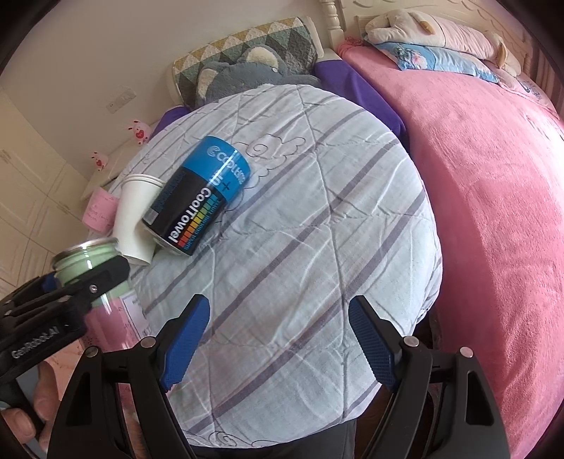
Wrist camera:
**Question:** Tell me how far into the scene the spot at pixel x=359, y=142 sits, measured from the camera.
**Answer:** About 8.2 inches from the camera.

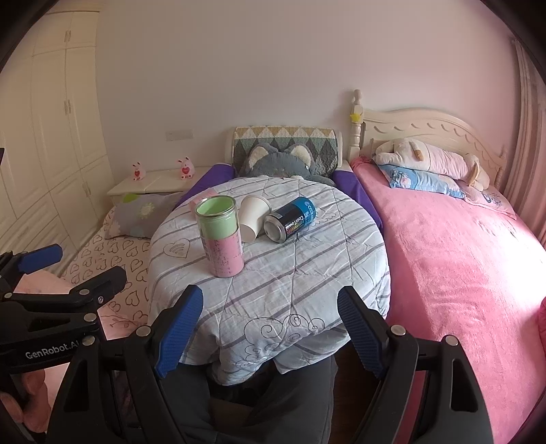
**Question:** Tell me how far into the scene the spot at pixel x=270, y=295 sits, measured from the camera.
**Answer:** About 13.0 inches from the camera.

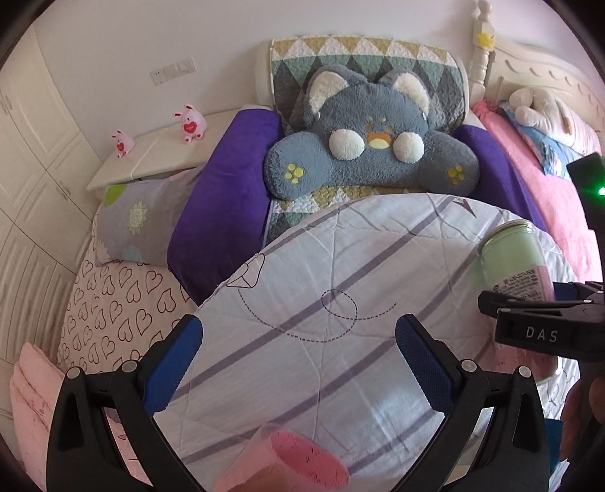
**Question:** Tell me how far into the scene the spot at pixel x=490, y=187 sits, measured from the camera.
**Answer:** About 17.2 inches from the camera.

